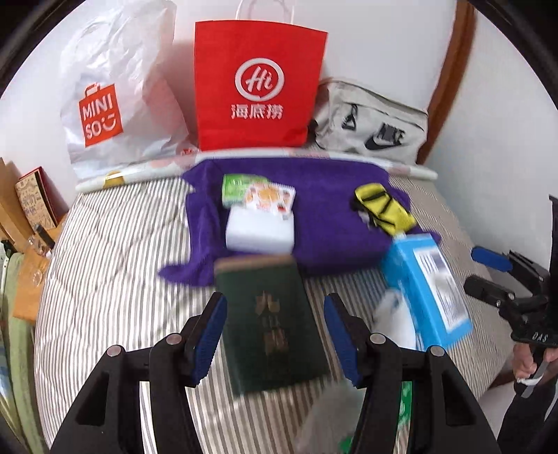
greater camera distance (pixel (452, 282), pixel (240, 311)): Pixel (452, 282)
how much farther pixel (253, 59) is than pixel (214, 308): 0.159m
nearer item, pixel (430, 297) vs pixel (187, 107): Pixel (430, 297)
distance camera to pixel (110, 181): 0.288m
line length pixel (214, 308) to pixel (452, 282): 0.295m
